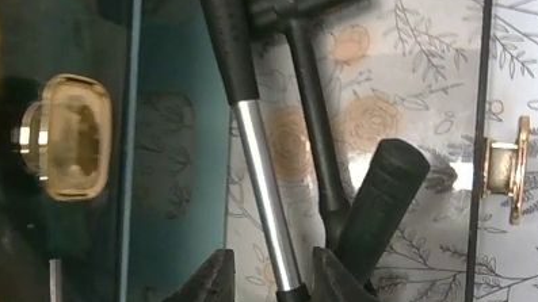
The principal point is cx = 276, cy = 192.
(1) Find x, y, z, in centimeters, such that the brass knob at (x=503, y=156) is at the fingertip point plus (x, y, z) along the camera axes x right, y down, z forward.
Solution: (8.4, -3.2, 4.5)
